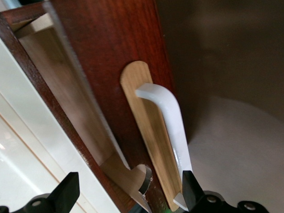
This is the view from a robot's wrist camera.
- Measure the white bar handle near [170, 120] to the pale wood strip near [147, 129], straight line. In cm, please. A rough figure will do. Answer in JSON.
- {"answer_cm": 3}
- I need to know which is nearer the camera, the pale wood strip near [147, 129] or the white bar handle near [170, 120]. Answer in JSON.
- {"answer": "white bar handle"}
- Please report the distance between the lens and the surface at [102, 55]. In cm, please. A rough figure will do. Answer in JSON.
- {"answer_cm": 12}
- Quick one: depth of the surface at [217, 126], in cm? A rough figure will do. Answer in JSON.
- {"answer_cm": 32}
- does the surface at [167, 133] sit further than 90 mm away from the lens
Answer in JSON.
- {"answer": true}
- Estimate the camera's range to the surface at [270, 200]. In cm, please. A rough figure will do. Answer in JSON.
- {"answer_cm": 33}
